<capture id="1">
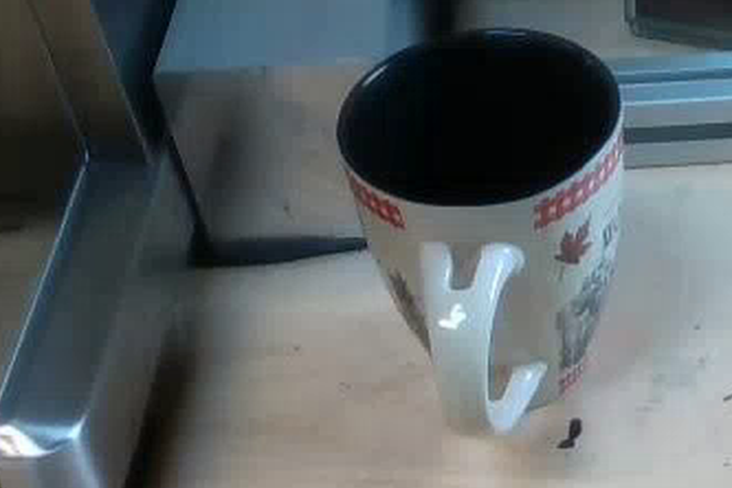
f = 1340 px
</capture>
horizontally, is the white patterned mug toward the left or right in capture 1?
Right.
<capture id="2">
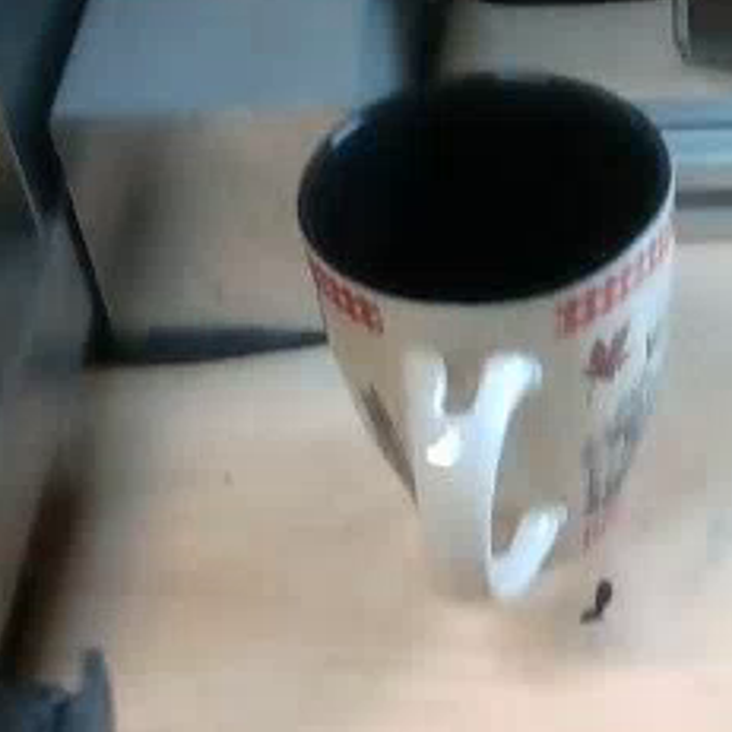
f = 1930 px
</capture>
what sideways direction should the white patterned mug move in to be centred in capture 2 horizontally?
Left.
